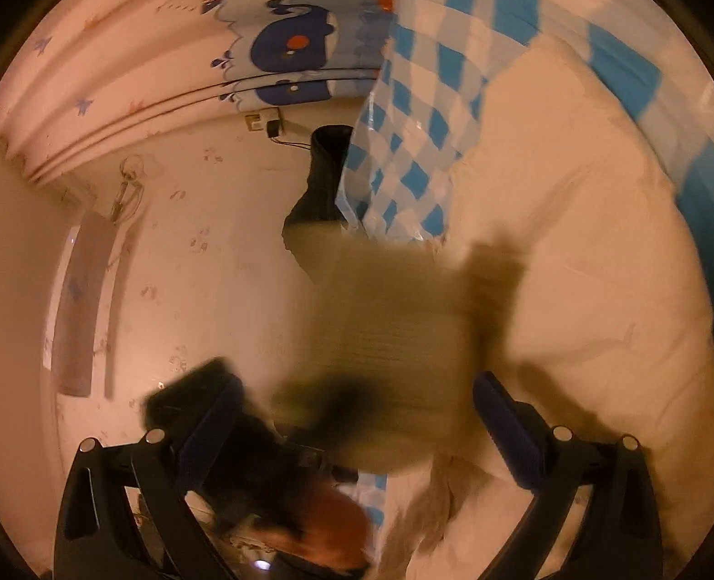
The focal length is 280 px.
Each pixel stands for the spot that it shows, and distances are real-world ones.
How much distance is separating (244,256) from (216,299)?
0.701 ft

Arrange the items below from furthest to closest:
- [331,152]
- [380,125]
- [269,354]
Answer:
[269,354] > [331,152] > [380,125]

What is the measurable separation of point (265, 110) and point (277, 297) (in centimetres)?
72.5

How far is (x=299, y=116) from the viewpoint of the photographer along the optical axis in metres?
0.901

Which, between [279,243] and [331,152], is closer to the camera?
[331,152]

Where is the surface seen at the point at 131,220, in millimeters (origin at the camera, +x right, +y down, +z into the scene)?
(-1220, -389, 1135)

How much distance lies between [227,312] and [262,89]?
0.813m

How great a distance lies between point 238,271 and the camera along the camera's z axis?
107.6 centimetres

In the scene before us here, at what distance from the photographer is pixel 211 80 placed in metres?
0.577

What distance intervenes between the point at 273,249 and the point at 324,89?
66.1cm

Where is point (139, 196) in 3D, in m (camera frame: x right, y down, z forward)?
(-1.217, -0.537, 1.169)

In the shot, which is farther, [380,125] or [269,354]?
[269,354]

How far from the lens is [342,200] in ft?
2.178

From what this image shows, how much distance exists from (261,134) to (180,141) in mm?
434

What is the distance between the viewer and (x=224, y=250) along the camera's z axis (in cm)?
110.1

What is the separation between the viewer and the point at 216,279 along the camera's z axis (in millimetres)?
1067

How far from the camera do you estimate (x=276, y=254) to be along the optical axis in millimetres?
1094

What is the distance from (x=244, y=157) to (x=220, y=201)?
0.762 feet

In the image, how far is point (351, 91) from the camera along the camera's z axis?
632 millimetres

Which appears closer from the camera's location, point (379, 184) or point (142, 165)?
point (379, 184)

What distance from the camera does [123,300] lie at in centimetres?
102.7

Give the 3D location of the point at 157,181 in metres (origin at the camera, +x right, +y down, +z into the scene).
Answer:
(-1.100, -0.613, 1.186)

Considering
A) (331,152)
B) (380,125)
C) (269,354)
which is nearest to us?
(380,125)
